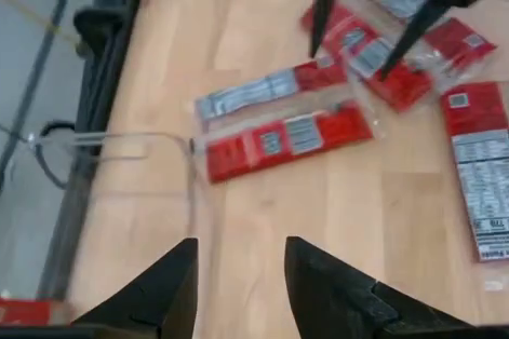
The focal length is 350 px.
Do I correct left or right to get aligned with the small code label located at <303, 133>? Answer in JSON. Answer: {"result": "right"}
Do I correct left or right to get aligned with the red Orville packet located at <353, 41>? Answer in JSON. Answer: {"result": "right"}
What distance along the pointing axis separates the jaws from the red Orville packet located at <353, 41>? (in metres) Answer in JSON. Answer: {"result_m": 0.289}
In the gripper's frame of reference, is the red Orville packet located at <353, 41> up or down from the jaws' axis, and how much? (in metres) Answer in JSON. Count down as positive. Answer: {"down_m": -0.084}
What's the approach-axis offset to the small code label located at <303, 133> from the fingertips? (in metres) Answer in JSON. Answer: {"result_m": 0.236}
